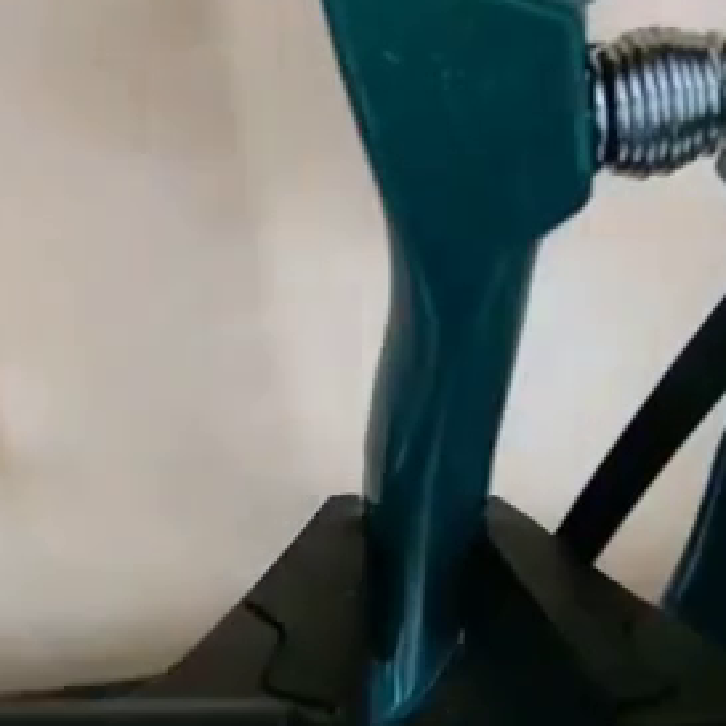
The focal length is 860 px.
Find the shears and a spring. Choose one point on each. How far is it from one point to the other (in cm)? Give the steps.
Shears: pixel (402, 525), depth ~ 8.8 cm
Spring: pixel (666, 97), depth ~ 6.7 cm
Gap in the image plane ~ 4.1 cm
Depth gap = 8.8 - 6.7 = 2.1 cm
Total distance = sqrt(gap in the image plane**2 + depth gap**2) = sqrt(4.1**2 + 2.1**2) = 4.6 cm
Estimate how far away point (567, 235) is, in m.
0.164
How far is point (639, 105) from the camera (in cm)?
6.7
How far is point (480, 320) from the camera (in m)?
0.077
